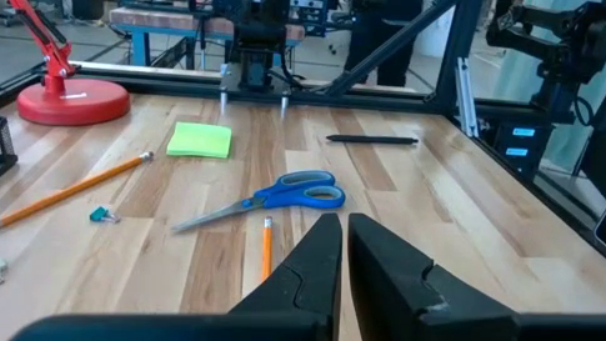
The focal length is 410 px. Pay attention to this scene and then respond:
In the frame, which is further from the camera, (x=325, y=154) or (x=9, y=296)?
(x=325, y=154)

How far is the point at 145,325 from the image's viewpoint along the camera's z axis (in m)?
0.035

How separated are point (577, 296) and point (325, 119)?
44.6 cm

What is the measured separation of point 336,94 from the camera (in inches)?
29.88

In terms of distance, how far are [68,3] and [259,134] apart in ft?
20.325

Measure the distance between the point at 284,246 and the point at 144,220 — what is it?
0.443 ft

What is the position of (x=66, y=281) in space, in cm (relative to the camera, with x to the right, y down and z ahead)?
(-17.7, 8.3, 30.8)

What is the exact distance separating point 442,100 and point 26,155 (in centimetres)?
66.1

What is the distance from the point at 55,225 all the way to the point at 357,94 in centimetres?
56.7

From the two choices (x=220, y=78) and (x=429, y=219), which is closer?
(x=429, y=219)

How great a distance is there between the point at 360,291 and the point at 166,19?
1.762 m

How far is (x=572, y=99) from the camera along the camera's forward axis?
0.777 meters

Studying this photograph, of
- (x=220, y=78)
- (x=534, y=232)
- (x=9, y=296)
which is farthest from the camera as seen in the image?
(x=220, y=78)

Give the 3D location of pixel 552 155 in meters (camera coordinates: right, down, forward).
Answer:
(1.712, -0.102, 2.705)

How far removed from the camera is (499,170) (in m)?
0.568

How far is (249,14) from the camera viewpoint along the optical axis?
60.0 centimetres

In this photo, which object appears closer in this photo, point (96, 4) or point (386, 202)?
point (386, 202)

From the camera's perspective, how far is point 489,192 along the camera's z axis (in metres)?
0.502

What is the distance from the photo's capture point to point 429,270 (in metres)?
0.072

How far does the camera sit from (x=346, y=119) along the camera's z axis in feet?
2.300

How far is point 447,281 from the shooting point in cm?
6.8

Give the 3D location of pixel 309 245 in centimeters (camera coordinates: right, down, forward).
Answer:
(0.1, 1.5, 8.3)

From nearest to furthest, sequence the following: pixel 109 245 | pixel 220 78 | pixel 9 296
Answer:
pixel 9 296 < pixel 109 245 < pixel 220 78
